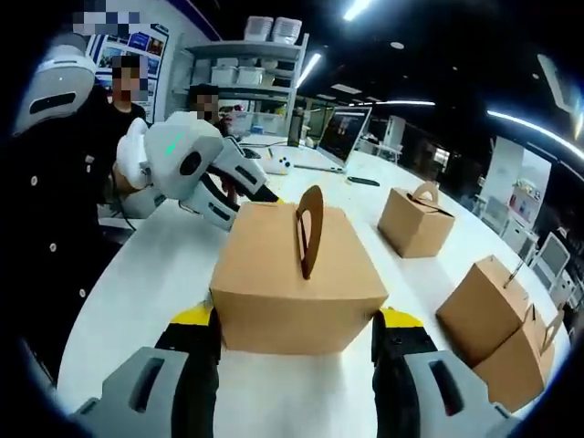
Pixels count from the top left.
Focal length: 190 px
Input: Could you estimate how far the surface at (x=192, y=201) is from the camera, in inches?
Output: 7.2 in, roughly.
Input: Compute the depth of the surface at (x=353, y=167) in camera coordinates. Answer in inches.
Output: 31.8 in.
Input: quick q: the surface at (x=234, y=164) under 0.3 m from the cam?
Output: yes
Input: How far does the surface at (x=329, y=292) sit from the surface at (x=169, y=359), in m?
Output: Roughly 0.080 m.
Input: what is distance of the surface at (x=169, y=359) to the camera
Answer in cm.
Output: Approximately 4.8 cm.
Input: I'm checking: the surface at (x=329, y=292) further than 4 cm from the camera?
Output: yes
